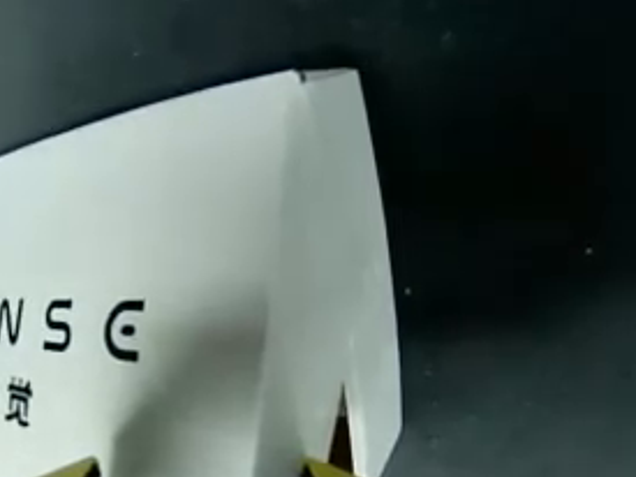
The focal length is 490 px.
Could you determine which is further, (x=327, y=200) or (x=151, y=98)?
(x=151, y=98)

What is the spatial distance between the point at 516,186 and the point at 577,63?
0.136 feet

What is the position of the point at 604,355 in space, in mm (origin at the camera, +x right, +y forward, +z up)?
(103, 146, -37)

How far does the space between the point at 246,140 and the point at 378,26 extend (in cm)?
5.3

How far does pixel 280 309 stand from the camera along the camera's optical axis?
0.114 meters

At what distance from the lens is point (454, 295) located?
16.0 centimetres

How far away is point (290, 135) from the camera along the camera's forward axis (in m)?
0.124

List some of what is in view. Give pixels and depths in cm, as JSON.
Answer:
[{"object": "lid", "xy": [163, 313], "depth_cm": 12.4}]

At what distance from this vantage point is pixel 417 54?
0.133m

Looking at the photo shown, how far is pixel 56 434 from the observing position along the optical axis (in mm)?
131

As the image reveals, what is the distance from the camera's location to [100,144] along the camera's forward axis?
153 millimetres

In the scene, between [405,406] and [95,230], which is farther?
[405,406]

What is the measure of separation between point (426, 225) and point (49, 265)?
12.9cm

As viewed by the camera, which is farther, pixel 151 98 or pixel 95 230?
pixel 151 98

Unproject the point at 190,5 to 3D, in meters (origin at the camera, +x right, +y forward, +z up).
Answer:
(-0.039, 0.148, 0.080)

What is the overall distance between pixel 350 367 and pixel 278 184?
0.190 feet

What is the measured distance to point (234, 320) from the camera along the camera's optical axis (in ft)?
0.375

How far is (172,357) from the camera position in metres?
0.119
